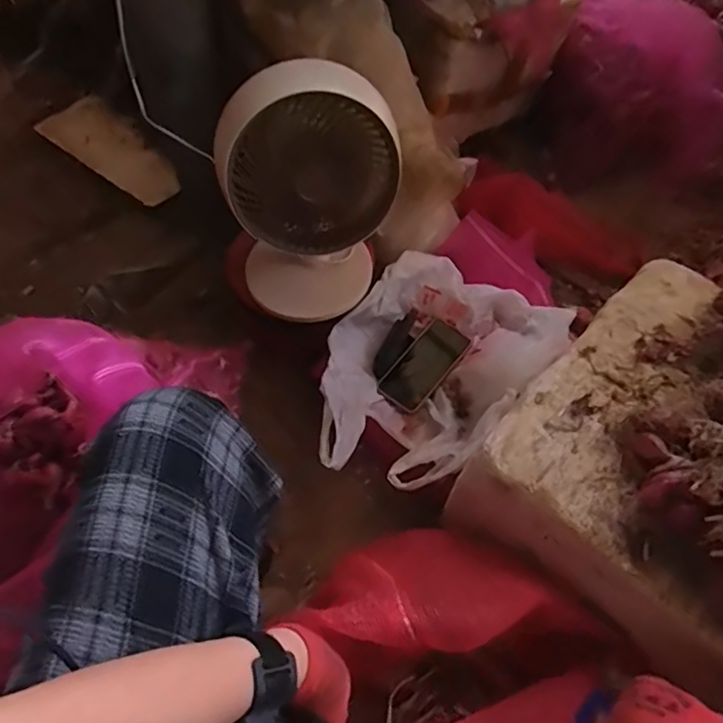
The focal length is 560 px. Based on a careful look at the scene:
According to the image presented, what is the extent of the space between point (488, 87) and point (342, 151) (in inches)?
27.93

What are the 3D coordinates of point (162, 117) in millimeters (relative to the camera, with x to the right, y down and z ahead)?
(-370, -453, 1033)

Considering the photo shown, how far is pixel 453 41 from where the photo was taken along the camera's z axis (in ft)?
3.439

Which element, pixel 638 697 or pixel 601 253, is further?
pixel 601 253

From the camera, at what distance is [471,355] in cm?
90.3

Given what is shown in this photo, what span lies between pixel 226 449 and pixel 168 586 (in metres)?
0.129

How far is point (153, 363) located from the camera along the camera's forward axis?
29.38 inches

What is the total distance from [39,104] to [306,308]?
3.589ft

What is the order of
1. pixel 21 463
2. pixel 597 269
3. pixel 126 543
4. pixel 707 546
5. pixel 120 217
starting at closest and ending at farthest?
pixel 126 543 → pixel 707 546 → pixel 21 463 → pixel 597 269 → pixel 120 217

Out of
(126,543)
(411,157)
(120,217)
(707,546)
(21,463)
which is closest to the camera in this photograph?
(126,543)

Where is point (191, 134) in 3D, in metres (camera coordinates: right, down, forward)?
(-0.317, -0.425, 1.039)

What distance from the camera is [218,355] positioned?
3.120 feet

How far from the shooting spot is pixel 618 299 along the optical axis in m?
0.702

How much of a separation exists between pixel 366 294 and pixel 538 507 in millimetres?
470

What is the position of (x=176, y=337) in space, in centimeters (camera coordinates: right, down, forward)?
(-34.0, -4.5, 102.1)

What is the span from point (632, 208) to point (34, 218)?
1.409 meters

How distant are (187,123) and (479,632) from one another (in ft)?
3.169

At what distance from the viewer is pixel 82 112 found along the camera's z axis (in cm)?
146.4

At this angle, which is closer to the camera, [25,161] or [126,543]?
[126,543]

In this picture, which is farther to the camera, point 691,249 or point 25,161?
point 25,161

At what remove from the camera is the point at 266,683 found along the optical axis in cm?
39.7

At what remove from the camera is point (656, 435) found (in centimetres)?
54.3

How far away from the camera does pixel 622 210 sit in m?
1.307
